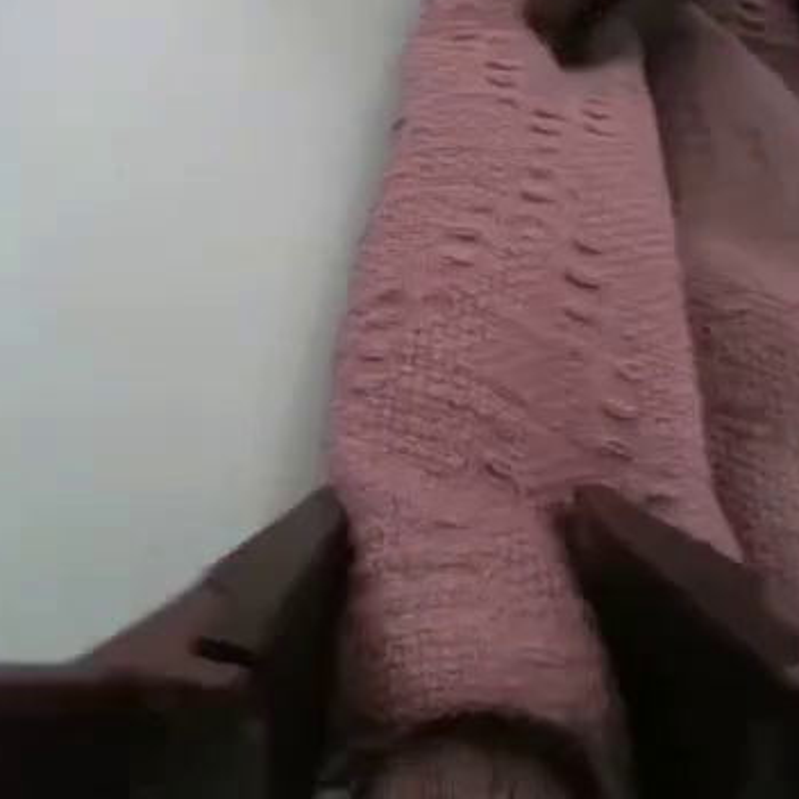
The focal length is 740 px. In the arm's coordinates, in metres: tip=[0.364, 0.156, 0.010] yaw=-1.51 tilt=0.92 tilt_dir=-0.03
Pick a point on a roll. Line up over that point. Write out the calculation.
Roll: pixel (455, 548)
Where the gripper would land: (456, 518)
Offset right in the image ~ -0.004 m
Offset up in the image ~ -0.010 m
Image right, in the arm's axes = (cos(yaw), sin(yaw)) = (cos(-1.51), sin(-1.51)) = (0.061, -0.998)
Image up, in the arm's axes = (-sin(yaw), cos(yaw)) = (0.998, 0.061)
Move = offset right * image right + offset up * image up = -0.004 * (0.061, -0.998) + (-0.010) * (0.998, 0.061) = (-0.010, 0.003) m
Goal = tip + move = (0.364, 0.156) + (-0.010, 0.003) = (0.354, 0.159) m
Length of the move = sqrt((-0.010)**2 + 0.003**2) = 0.010 m
Already lined up (within 0.02 m)? 0.010 < 0.02, so yes
